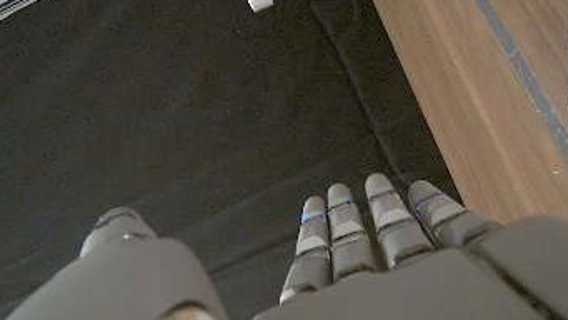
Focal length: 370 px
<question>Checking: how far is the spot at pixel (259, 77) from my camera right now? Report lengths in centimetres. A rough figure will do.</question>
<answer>69 centimetres</answer>
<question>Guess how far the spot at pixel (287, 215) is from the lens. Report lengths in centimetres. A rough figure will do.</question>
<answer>58 centimetres</answer>
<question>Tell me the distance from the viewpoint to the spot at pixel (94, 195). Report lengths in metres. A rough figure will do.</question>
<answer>0.69 metres</answer>
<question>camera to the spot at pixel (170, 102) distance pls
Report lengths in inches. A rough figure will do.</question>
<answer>29 inches</answer>
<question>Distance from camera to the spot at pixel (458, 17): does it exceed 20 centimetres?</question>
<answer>Yes</answer>
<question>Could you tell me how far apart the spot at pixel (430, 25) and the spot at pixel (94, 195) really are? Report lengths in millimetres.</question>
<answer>612 millimetres</answer>
